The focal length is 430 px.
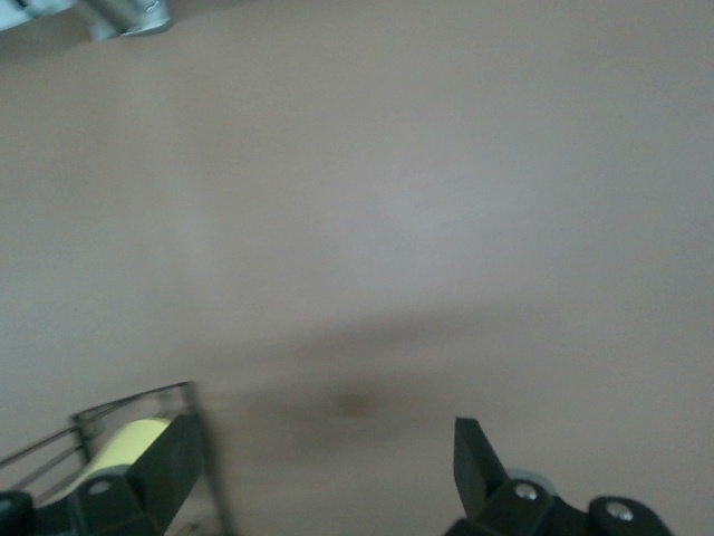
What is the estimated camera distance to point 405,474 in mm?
425

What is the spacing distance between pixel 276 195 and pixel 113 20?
237 mm

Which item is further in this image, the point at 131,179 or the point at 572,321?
the point at 131,179

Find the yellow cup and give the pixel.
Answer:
(122, 446)

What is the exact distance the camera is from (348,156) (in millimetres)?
428

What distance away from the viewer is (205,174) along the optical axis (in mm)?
441

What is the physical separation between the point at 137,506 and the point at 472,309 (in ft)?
1.158

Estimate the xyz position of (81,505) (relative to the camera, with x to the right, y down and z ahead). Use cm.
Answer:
(-6.5, 5.5, 10.0)

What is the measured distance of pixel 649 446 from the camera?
0.402 metres

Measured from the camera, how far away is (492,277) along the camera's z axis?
415mm

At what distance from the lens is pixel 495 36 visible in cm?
41.4

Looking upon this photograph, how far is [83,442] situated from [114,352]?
10.0cm

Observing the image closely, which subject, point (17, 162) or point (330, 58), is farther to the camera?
point (17, 162)

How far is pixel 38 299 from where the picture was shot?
0.458 metres

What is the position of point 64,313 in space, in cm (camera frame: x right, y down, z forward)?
(-31.5, 4.6, 45.5)

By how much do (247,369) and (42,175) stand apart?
30.1cm

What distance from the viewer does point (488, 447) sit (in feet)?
0.417
